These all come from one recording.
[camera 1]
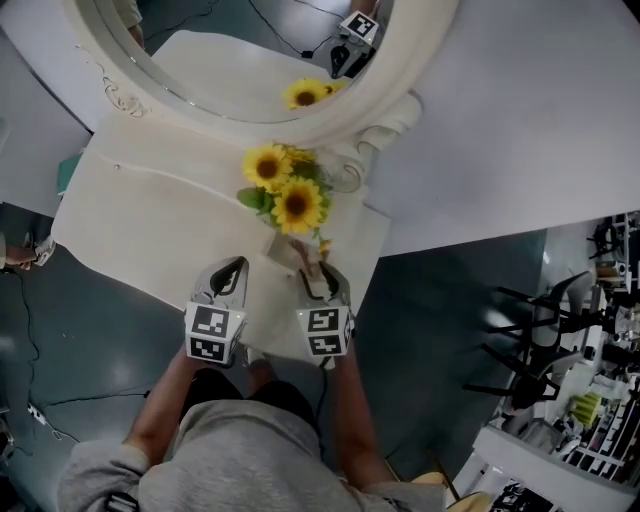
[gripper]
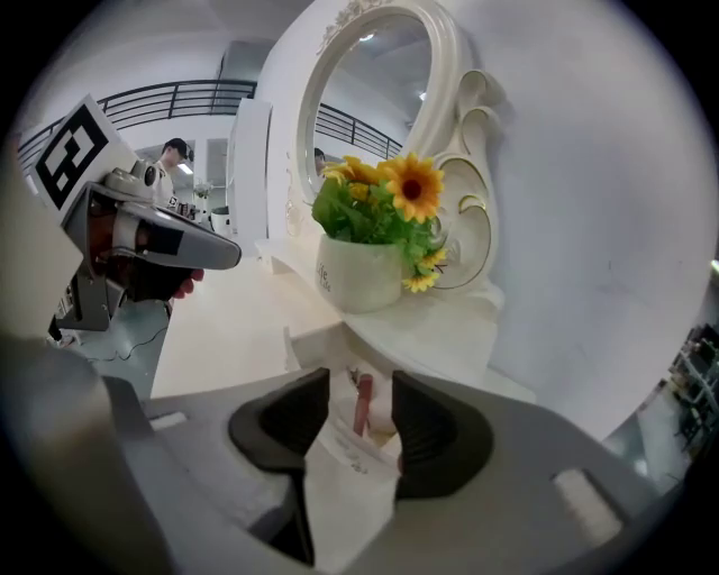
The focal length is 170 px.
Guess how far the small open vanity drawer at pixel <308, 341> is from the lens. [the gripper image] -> 7.3 inches
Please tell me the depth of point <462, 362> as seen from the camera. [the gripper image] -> 5.2 inches
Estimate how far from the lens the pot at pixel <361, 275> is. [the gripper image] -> 6.8 inches
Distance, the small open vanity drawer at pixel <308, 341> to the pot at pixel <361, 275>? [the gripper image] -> 3.9 inches
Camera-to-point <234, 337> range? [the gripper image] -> 10.0 inches
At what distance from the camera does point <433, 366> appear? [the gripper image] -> 5.1 inches
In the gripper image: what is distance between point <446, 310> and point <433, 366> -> 3.9 inches
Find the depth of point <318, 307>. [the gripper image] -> 14.3 inches
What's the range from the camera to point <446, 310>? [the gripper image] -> 8.1 inches
